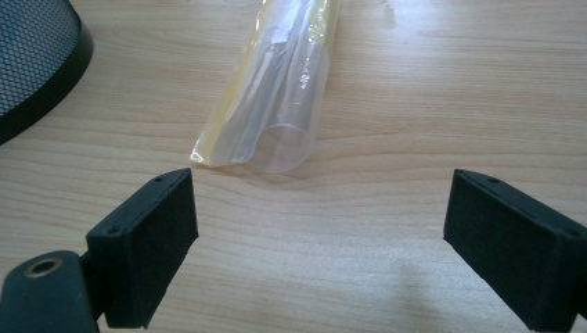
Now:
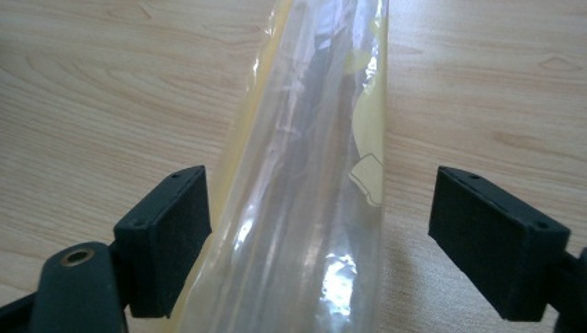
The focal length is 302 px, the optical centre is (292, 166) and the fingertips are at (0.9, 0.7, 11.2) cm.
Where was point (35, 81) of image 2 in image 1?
[120, 43]
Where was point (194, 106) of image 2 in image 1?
[220, 42]
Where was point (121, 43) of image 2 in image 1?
[171, 17]
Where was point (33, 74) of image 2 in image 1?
[119, 40]
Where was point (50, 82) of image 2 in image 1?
[129, 42]
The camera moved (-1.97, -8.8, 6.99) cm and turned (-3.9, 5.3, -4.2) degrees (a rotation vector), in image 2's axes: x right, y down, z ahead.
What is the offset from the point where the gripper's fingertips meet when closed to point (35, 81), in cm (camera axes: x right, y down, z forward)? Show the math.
Same point in image 1: (120, 43)
Lens distortion: small
Corrected for the turn = (120, 43) rotated by (3.9, -5.3, 4.2) degrees = (86, -5)
Parallax in y = -5 - 81 = -86 px
Pixels from centre = -5 - 166 = -171 px
Depth = (focal length · move down - pixels from centre · move ahead) / parallax = (302 · (-8.8) - (-171) · 6.99) / (-86) = (-2657.6 - (-1195.29)) / (-86) = -1462.31 / (-86) = 17.0 cm
Right of the camera ≈ -14.7 cm
Down from the camera ≈ -4.8 cm
Offset = (right, down, depth) - fingertips = (-14.7, -4.8, 17.0) - (0.9, 0.7, 11.2) = (-15.6, -5.5, 5.8) cm
Between the fingers? no
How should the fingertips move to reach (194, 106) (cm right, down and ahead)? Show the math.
Same point in image 1: (220, 42)
Lens distortion: small
Corrected for the turn = (220, 42) rotated by (3.9, -5.3, 4.2) degrees = (198, 7)
Parallax in y = 7 - 106 = -99 px
Pixels from centre = 7 - 166 = -159 px
Depth = (focal length · move down - pixels from centre · move ahead) / parallax = (302 · (-8.8) - (-159) · 6.99) / (-99) = (-2657.6 - (-1111.41)) / (-99) = -1546.19 / (-99) = 15.6 cm
Right of the camera = (x - centre x) · depth / focal length = (194 - 292) · 15.6 / 302 = -5.1 cm
Down from the camera = (y - centre y) · depth / focal length = (106 - 166) · 15.6 / 302 = -3.1 cm
Offset = (right, down, depth) - fingertips = (-5.1, -3.1, 15.6) - (0.9, 0.7, 11.2) = (-6.0, -3.8, 4.4) cm
Between the fingers? no
